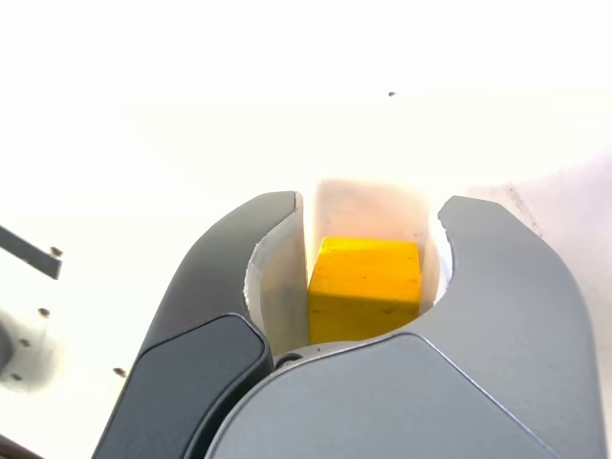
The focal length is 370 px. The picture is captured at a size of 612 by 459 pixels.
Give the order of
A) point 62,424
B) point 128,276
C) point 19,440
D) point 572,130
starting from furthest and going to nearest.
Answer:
point 19,440 → point 62,424 → point 128,276 → point 572,130

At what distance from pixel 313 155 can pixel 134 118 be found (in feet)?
0.273

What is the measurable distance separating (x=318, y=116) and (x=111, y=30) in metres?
0.092

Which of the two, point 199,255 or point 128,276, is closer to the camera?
point 199,255

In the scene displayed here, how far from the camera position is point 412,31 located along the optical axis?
12.5cm

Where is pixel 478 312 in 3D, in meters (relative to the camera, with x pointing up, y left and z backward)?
(-0.014, -0.031, -0.065)

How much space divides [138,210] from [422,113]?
0.475 ft

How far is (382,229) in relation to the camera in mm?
165

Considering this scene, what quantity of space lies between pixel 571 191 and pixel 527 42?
57mm

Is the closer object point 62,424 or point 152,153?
point 152,153

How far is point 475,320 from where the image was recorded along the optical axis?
63mm

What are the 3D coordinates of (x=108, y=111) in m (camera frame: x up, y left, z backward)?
(0.054, 0.089, -0.169)

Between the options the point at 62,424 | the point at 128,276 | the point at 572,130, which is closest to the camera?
the point at 572,130

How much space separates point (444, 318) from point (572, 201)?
0.361 ft

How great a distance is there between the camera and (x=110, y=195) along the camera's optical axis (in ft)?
0.632

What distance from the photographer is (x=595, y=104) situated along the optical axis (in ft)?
0.402

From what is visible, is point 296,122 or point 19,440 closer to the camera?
point 296,122

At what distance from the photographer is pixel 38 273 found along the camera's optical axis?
240 millimetres

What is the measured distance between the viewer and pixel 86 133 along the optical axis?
0.582 feet

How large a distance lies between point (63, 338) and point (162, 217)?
0.154 metres

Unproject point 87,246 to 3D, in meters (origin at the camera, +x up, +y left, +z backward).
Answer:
(-0.010, 0.125, -0.216)

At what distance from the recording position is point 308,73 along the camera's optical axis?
140 millimetres

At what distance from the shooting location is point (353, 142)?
149 millimetres
